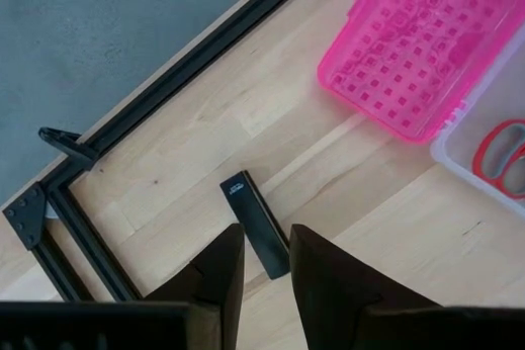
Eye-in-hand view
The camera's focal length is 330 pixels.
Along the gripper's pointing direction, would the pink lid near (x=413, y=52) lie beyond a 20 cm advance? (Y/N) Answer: Y
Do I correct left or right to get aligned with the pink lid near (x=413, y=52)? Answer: Should be right.
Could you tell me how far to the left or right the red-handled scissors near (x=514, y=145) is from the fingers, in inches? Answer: Should be 10.7 in to the right.
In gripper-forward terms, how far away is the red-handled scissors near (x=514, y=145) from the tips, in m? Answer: About 0.230 m along the axis.
